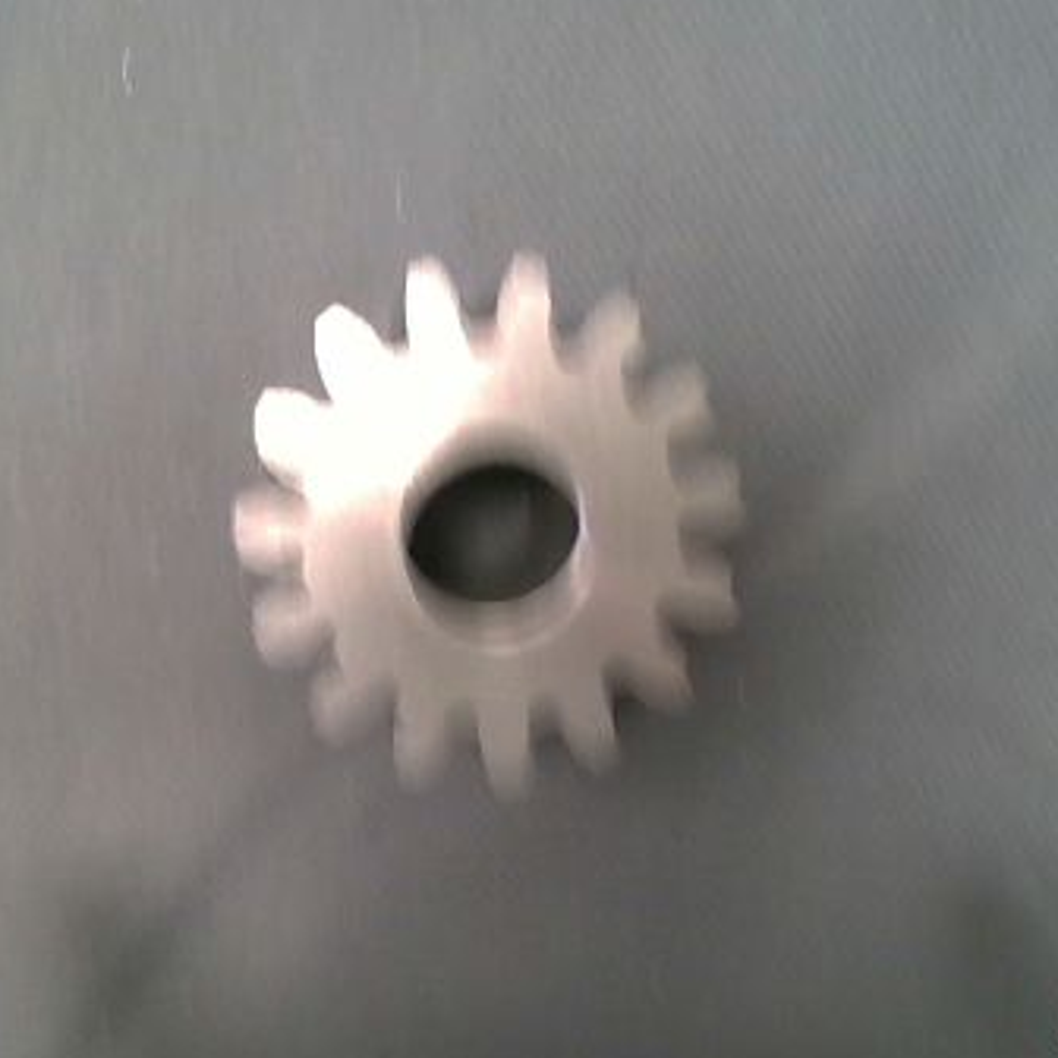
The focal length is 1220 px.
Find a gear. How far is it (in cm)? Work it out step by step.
Pixel: (442, 407)
Endpoints: (234, 524), (738, 524)
Span in pixels = 738 - 234 = 504 px
True span ≈ 4.3 cm
Distance = focal length × true span / span in pixels = 1220 × 4.3 / 504 = 10.4 cm
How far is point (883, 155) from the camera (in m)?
0.12
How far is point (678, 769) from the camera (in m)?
0.13
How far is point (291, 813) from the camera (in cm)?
12.9
